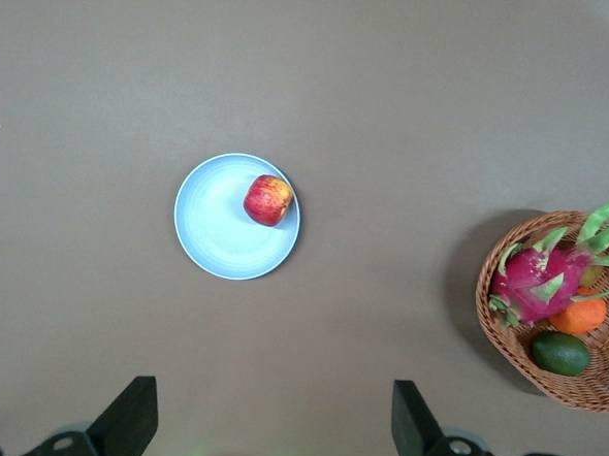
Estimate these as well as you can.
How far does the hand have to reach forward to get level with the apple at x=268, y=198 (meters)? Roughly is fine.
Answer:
Around 0.42 m forward.
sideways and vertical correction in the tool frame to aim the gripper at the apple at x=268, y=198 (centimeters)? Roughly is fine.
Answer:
It's 4 cm to the left and 10 cm up.
